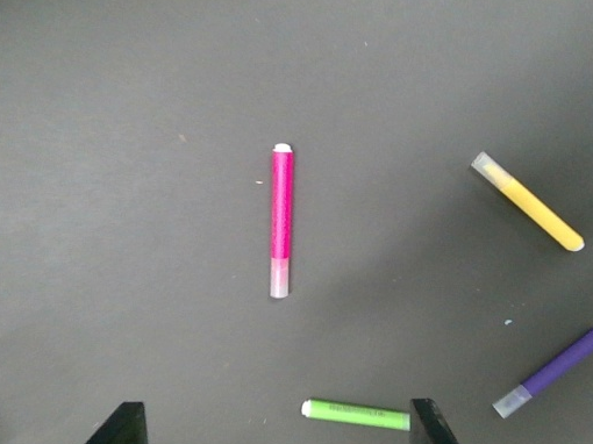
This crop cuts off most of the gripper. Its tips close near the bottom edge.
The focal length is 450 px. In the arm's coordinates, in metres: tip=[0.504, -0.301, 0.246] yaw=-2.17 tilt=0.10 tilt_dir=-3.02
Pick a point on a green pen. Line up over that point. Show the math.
Green pen: pixel (357, 415)
Going straight down, the gripper lands at: (279, 286)
Offset right in the image ≈ 0.071 m
Offset up in the image ≈ -0.129 m
Image right, in the arm's axes = (cos(yaw), sin(yaw)) = (cos(-2.17), sin(-2.17)) = (-0.564, -0.826)
Image up, in the arm's axes = (-sin(yaw), cos(yaw)) = (0.826, -0.564)
Move = offset right × image right + offset up × image up = 0.071 × (-0.564, -0.826) + (-0.129) × (0.826, -0.564) = (-0.147, 0.014) m
Target = tip + move = (0.504, -0.301) + (-0.147, 0.014) = (0.357, -0.287) m
Distance to move = √((-0.147)² + 0.014²) = 0.148 m
Already lined up (within 0.02 m)? 0.148 ≥ 0.02, so no
